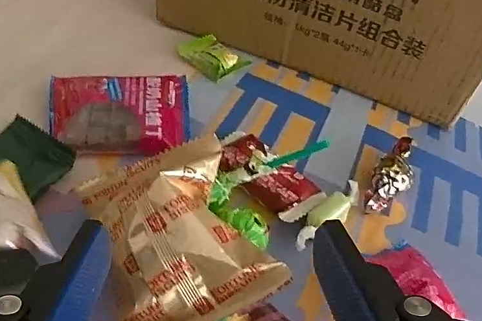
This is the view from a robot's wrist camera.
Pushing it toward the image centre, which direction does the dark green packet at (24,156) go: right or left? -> Right
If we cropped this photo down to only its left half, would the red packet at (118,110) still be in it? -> Yes
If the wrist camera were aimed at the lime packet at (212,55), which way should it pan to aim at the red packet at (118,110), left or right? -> Left
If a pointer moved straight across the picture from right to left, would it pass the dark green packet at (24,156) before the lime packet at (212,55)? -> No
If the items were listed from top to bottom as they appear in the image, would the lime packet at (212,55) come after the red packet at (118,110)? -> No
